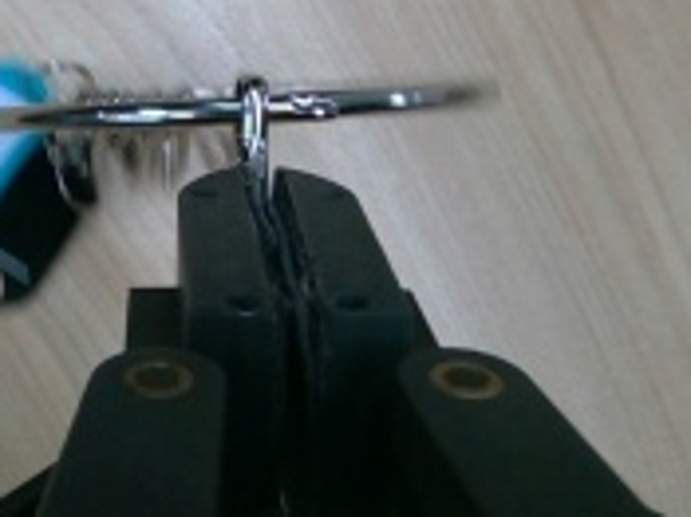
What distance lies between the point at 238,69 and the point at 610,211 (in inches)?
4.29

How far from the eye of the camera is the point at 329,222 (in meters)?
0.099

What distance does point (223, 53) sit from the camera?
0.222m

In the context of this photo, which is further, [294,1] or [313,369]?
[294,1]

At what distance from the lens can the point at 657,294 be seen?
25.6cm

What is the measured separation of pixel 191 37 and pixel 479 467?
6.97 inches

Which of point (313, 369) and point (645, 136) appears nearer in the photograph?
point (313, 369)

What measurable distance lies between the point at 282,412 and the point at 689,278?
0.199 meters

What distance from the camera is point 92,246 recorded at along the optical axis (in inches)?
8.47

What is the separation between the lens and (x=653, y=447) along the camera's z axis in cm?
25.7

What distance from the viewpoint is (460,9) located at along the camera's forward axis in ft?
0.780

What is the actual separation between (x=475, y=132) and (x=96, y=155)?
10.2 centimetres

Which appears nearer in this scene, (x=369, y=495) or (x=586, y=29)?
(x=369, y=495)

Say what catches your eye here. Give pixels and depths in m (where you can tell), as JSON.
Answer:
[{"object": "black tag", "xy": [21, 238], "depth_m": 0.209}, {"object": "ring", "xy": [234, 100]}]

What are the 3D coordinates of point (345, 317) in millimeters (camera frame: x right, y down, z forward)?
(0, 5, 82)

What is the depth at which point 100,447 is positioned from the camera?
2.50 inches

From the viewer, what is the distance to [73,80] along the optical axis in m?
0.212

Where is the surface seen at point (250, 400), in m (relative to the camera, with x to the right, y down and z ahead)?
(-0.009, 0.013, 0.082)
